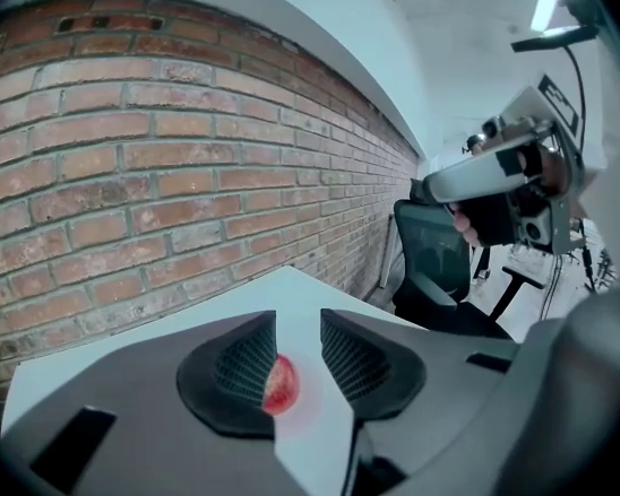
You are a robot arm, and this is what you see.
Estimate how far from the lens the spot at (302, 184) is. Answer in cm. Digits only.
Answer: 50.3
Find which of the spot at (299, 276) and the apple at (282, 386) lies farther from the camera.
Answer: spot at (299, 276)
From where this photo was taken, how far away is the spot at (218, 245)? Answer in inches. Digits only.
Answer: 14.0
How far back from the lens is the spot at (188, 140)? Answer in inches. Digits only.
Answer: 9.4
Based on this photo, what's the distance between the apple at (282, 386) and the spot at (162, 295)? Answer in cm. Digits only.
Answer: 30.2
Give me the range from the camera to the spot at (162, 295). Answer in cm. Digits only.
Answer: 27.7
